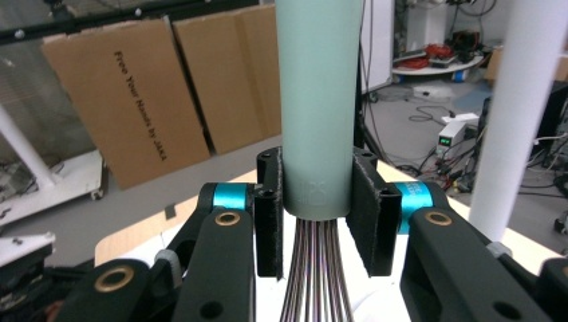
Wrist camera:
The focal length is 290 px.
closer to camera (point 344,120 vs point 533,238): point 344,120
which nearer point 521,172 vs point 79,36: point 521,172
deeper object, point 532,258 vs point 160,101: point 160,101
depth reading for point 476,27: 292.9 centimeters
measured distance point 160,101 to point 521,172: 197.1 centimeters
